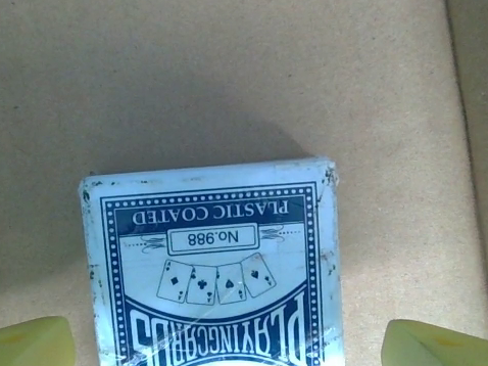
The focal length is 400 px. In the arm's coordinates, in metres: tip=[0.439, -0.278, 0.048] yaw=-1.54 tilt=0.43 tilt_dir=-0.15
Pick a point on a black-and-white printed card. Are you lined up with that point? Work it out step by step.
Black-and-white printed card: pixel (213, 260)
Spot straight below the gripper: (224, 324)
Gap right in the picture ≈ -0.002 m
Gap up in the picture ≈ 0.017 m
Picture right, in the arm's axes = (cos(yaw), sin(yaw)) = (cos(-1.54), sin(-1.54)) = (0.031, -1.000)
Picture up, in the arm's axes = (-sin(yaw), cos(yaw)) = (1.000, 0.031)
Move = gap right × picture right + gap up × picture up = -0.002 × (0.031, -1.000) + 0.017 × (1.000, 0.031) = (0.017, 0.003) m
New position = tip + move = (0.439, -0.278) + (0.017, 0.003) = (0.456, -0.275) m
Length of the move = √(0.017² + 0.003²) = 0.017 m
Lined up (within 0.02 m)? 0.017 < 0.02, so yes
